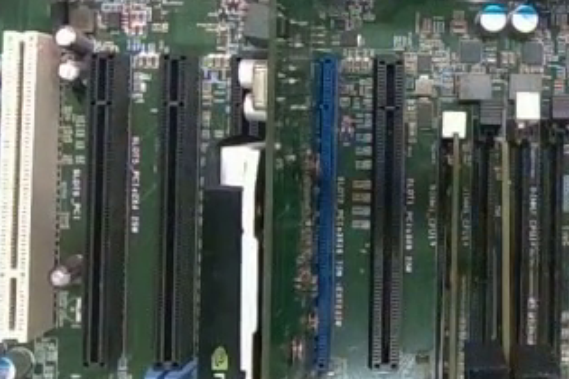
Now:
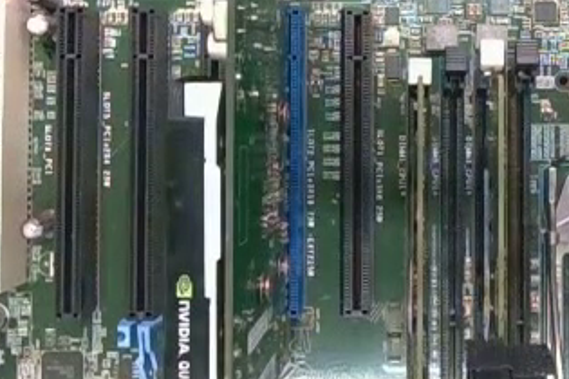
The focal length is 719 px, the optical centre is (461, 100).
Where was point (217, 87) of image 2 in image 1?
[256, 153]
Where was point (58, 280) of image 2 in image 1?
[85, 328]
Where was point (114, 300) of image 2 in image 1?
[141, 348]
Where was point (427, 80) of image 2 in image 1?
[462, 134]
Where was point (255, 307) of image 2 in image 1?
[288, 373]
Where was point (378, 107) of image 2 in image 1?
[409, 155]
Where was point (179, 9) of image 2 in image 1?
[210, 54]
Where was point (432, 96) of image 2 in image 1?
[465, 147]
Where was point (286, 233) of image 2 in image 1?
[316, 287]
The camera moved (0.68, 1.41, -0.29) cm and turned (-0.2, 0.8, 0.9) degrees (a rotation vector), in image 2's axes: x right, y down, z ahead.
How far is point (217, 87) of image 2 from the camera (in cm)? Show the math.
Match in image 1: (256, 153)
Lens distortion: small
Without the rotation = (256, 153) rotated by (0.2, -0.8, -0.9) degrees = (246, 154)
Parallax in y = 154 − 87 = 67 px
Pixels from centre = 154 − 100 = 54 px
Depth = (focal length × move down − pixels from centre × move ahead) ÷ parallax = (719 × 1.41 − 54 × (-0.29)) ÷ 67 = (1013.79 − (-15.66)) ÷ 67 = 1029.45 ÷ 67 = 15.4 cm
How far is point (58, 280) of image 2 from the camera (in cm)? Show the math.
Match in image 1: (85, 328)
Lens distortion: small
Without the rotation = (85, 328) rotated by (0.2, -0.8, -0.9) degrees = (76, 333)
Parallax in y = 333 − 280 = 53 px
Pixels from centre = 333 − 100 = 233 px
Depth = (focal length × move down − pixels from centre × move ahead) ÷ parallax = (719 × 1.41 − 233 × (-0.29)) ÷ 53 = (1013.79 − (-67.57)) ÷ 53 = 1081.36 ÷ 53 = 20.4 cm
